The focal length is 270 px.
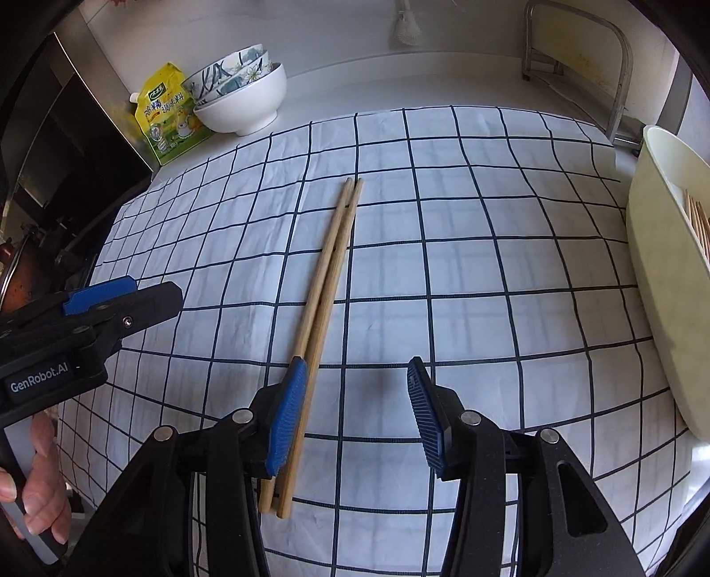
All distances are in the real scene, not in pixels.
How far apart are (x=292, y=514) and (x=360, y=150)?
10.89 inches

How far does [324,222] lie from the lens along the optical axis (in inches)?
7.54

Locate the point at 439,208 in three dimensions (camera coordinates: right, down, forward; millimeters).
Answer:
(58, -65, 176)

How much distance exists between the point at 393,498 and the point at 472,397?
0.064m

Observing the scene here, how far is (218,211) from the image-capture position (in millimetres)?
231

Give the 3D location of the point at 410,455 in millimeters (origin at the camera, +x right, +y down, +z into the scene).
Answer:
(27, 75, 117)

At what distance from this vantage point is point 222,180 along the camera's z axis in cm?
25.0

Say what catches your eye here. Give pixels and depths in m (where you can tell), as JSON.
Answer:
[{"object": "chopsticks", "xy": [329, 266], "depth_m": 0.170}, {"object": "pale tray", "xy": [652, 249]}]

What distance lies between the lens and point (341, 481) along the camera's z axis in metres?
0.117

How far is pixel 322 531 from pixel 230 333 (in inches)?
5.30

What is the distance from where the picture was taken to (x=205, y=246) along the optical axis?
214mm

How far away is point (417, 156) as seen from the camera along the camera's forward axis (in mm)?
205

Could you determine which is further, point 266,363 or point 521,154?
point 521,154

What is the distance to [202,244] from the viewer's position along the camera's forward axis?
0.710ft

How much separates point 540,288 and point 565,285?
0.064ft

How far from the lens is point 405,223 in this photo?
0.176 metres

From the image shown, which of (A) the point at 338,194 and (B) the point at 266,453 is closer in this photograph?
(B) the point at 266,453
